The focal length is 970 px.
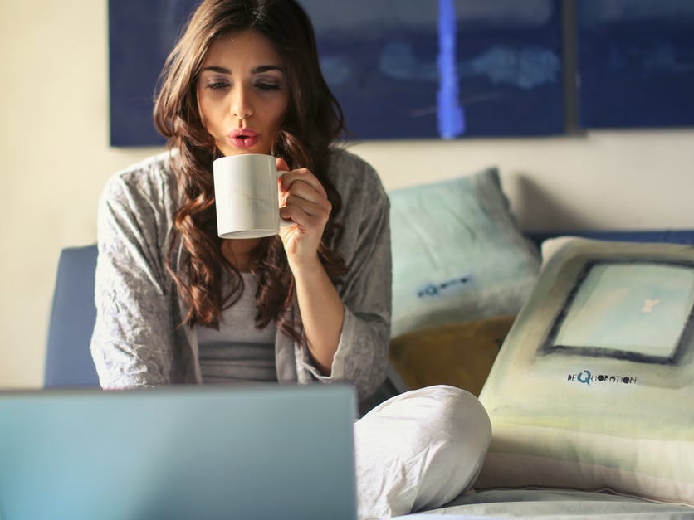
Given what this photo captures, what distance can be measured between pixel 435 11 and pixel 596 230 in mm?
662

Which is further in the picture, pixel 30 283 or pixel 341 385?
pixel 30 283

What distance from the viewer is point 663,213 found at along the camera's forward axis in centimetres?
240

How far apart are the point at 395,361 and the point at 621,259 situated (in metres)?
0.47

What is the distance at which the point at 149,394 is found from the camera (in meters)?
0.79

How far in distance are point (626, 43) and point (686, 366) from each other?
3.62 feet

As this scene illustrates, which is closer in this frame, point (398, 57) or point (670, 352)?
point (670, 352)

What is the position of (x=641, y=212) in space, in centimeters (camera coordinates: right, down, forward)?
(71, -11, 240)

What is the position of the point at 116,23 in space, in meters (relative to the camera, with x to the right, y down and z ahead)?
(-0.59, -0.60, 2.46)

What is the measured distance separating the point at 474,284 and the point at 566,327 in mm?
433

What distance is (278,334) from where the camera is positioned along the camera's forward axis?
1.74 meters

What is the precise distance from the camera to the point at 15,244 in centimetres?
255

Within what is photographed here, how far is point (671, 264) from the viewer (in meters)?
1.71

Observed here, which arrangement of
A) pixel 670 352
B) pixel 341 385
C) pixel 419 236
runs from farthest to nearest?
pixel 419 236
pixel 670 352
pixel 341 385

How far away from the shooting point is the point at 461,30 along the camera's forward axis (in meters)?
2.40

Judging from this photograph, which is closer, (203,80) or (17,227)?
(203,80)

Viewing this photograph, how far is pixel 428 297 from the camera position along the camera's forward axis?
2072mm

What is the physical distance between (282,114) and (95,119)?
96 centimetres

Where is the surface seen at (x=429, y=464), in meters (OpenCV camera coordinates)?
(0.11, 0.26, 1.25)

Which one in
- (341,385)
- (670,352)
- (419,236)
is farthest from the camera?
(419,236)

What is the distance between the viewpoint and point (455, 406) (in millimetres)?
1326

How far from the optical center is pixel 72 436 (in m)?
0.81

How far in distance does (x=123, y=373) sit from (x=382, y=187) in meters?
0.63
